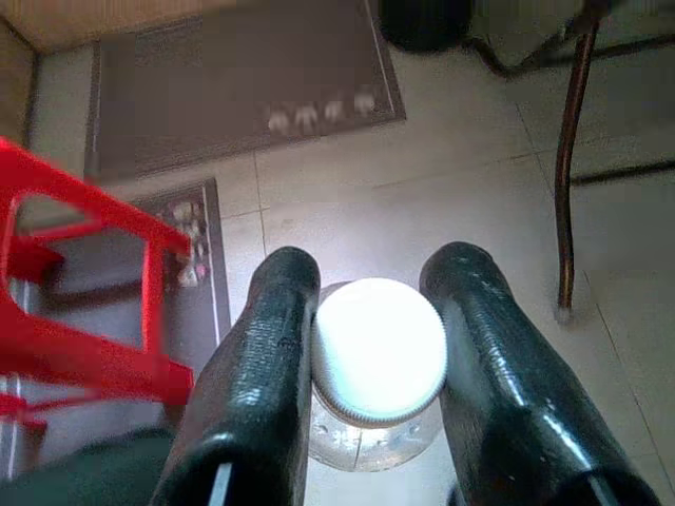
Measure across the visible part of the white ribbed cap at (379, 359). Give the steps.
True span ≈ 2.9 cm
Opposite edges: (379, 278), (379, 426)
Span in pixels = 426 - 278 = 148 px
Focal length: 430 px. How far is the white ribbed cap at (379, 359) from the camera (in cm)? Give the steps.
Distance = focal length × true span / span in pixels = 430 × 2.9 / 148 = 8.4 cm
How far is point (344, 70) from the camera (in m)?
0.99
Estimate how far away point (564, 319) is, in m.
0.76
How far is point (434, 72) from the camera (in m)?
0.96
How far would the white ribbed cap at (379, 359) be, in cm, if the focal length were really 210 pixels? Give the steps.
Distance = focal length × true span / span in pixels = 210 × 2.9 / 148 = 4.1 cm
